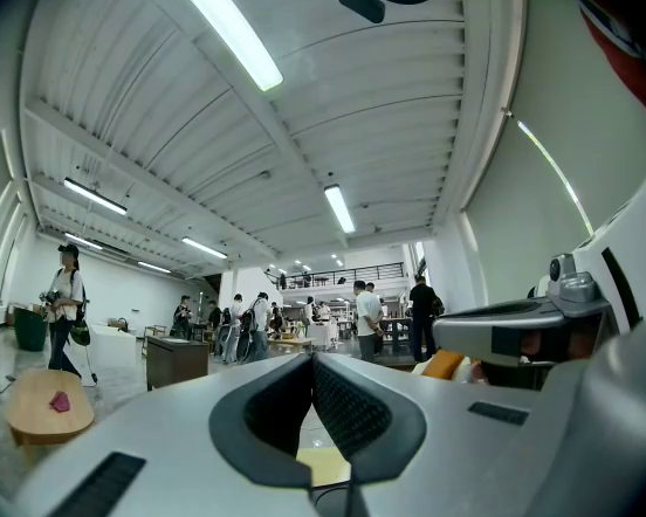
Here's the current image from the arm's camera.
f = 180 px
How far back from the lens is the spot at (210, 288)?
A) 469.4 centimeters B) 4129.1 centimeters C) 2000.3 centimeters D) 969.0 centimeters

A

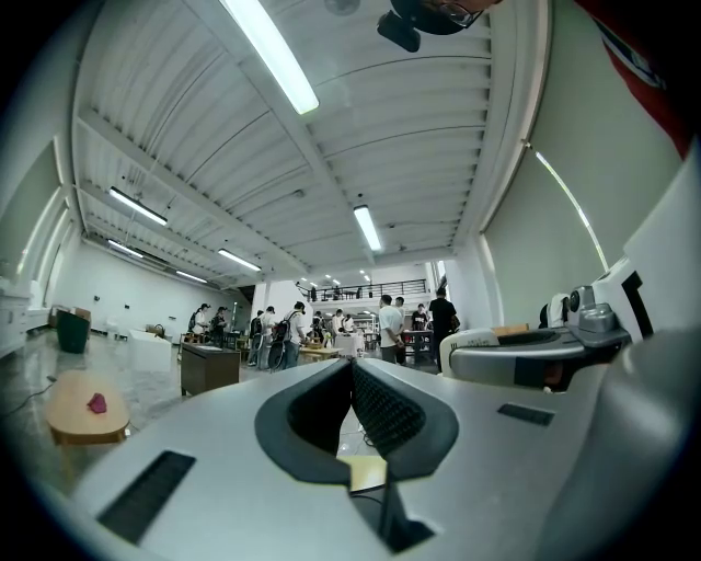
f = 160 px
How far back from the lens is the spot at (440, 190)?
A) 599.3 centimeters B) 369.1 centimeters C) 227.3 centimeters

C

